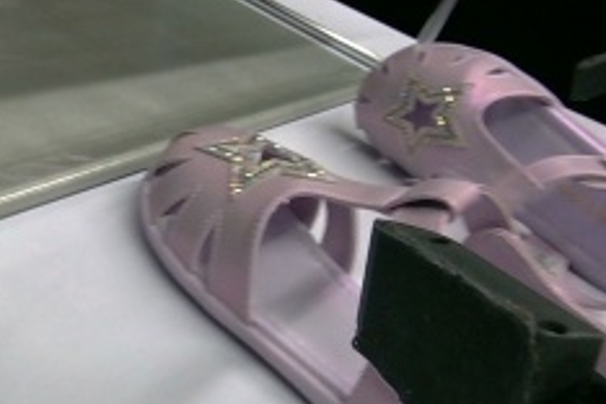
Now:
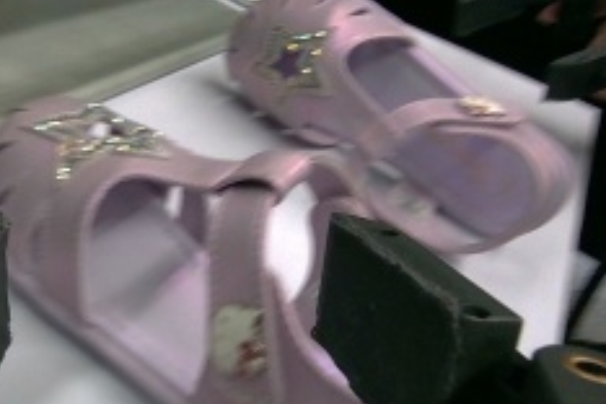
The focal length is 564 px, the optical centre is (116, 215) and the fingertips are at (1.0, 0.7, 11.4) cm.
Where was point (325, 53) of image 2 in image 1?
[460, 107]
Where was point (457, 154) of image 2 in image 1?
[594, 212]
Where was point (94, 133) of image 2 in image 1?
[257, 158]
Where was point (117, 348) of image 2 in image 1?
[277, 346]
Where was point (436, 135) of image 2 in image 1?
[572, 193]
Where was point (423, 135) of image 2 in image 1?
[558, 192]
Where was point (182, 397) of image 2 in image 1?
[338, 396]
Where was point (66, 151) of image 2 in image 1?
[238, 169]
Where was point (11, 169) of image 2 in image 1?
[186, 182]
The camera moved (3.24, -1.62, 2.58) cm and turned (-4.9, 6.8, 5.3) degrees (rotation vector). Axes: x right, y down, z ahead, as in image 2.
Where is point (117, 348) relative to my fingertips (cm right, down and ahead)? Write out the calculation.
Match in image 1: (277, 346)
Lens distortion: small
Corrected for the turn = (277, 346) rotated by (4.9, -6.8, -5.3) degrees = (214, 282)
Shift in x = 214 − 117 = 97 px
Pixels from centre = 214 − 116 = 98 px
Depth = (focal length × move right − pixels from centre × move ahead) ÷ shift = (564 × 3.24 − 98 × 2.58) ÷ 97 = (1827.36 − 252.84) ÷ 97 = 1574.52 ÷ 97 = 16.2 cm
Right of the camera = (x − centre x) × depth ÷ focal length = (117 − 116) × 16.2 ÷ 564 = 0.0 cm
Down from the camera = (y − centre y) × depth ÷ focal length = (348 − 215) × 16.2 ÷ 564 = 3.8 cm
Offset = (right, down, depth) − fingertips = (0.0, 3.8, 16.2) − (1.0, 0.7, 11.4) = (-1.0, 3.1, 4.8) cm
Would closing now pinch that exact spot? no
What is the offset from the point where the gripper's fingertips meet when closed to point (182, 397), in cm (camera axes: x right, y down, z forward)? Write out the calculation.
Match in image 1: (338, 396)
Lens distortion: small
Corrected for the turn = (338, 396) rotated by (4.9, -6.8, -5.3) degrees = (272, 321)
Shift in x = 272 − 182 = 90 px
Pixels from centre = 272 − 116 = 156 px
Depth = (focal length × move right − pixels from centre × move ahead) ÷ shift = (564 × 3.24 − 156 × 2.58) ÷ 90 = (1827.36 − 402.48) ÷ 90 = 1424.88 ÷ 90 = 15.8 cm
Right of the camera = (x − centre x) × depth ÷ focal length = (182 − 116) × 15.8 ÷ 564 = 1.8 cm
Down from the camera = (y − centre y) × depth ÷ focal length = (397 − 215) × 15.8 ÷ 564 = 5.1 cm
Offset = (right, down, depth) − fingertips = (1.8, 5.1, 15.8) − (1.0, 0.7, 11.4) = (0.8, 4.4, 4.4) cm
Would closing now pinch that exact spot? no
